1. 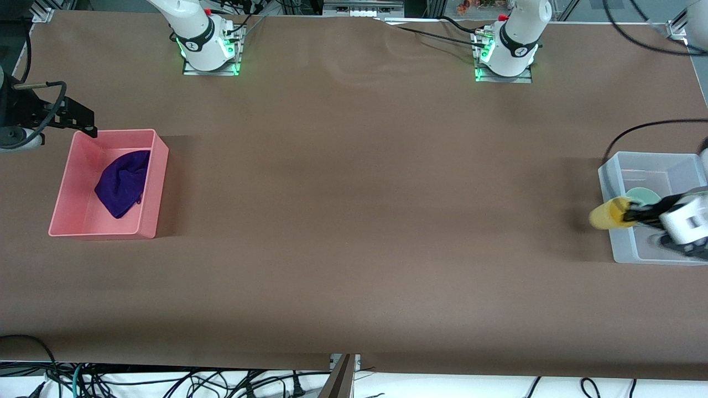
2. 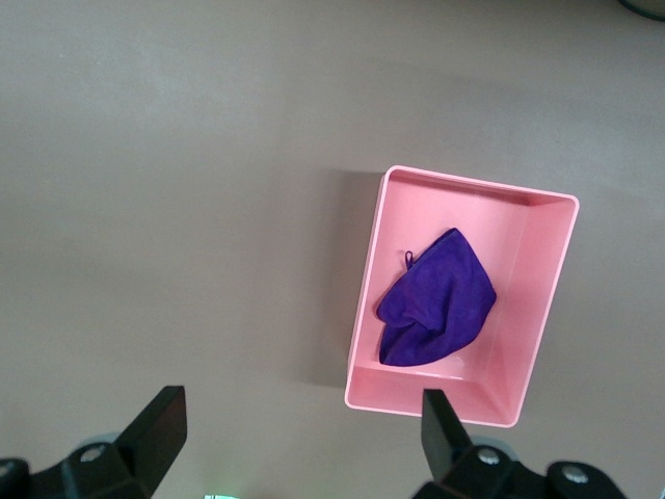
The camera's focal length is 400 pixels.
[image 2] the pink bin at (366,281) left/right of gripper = right
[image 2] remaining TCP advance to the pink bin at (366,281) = 0.352 meters
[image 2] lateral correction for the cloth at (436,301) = right
